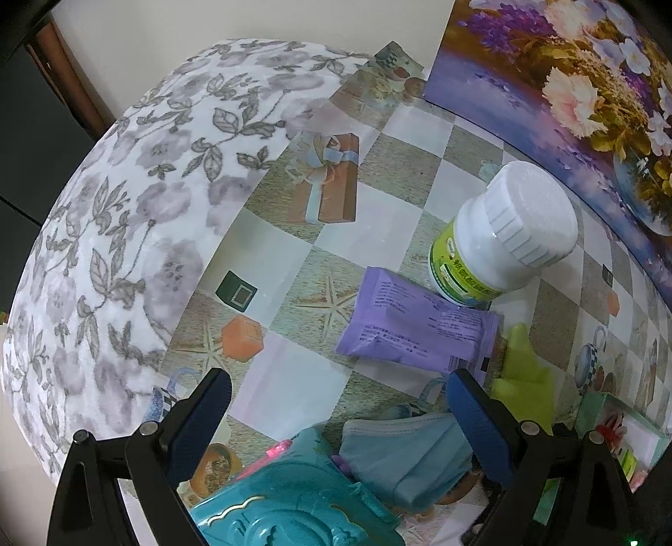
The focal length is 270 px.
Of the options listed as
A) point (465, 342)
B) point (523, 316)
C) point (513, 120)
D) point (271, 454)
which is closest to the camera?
point (271, 454)

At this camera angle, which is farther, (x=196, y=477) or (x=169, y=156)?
(x=169, y=156)

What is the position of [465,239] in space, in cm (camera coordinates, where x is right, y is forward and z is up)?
(6.7, 13.0, 1.8)

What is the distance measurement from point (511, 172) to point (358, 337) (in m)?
0.127

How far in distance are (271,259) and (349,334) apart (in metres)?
0.075

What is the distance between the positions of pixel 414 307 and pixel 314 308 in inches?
2.61

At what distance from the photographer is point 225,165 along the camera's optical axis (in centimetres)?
22.0

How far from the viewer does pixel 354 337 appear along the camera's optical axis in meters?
0.165

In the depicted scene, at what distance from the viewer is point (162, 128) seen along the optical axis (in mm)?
242

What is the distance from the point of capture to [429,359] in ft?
0.493

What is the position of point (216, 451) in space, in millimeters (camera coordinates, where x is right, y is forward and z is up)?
(-84, 147, -123)

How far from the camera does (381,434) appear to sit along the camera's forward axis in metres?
0.134

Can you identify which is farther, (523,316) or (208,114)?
(208,114)

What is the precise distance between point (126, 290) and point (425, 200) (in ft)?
0.865

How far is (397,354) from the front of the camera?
156 millimetres

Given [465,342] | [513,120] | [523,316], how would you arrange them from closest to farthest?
1. [465,342]
2. [523,316]
3. [513,120]

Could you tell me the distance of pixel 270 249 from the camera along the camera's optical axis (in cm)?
19.1

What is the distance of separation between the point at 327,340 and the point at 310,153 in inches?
5.95

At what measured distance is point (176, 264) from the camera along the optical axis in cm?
19.0

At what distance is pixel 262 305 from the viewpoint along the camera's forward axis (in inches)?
7.11

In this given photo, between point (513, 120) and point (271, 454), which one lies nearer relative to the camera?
point (271, 454)

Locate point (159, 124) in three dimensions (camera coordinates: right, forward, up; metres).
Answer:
(-0.213, 0.245, 0.188)

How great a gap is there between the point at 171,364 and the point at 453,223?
0.206 m
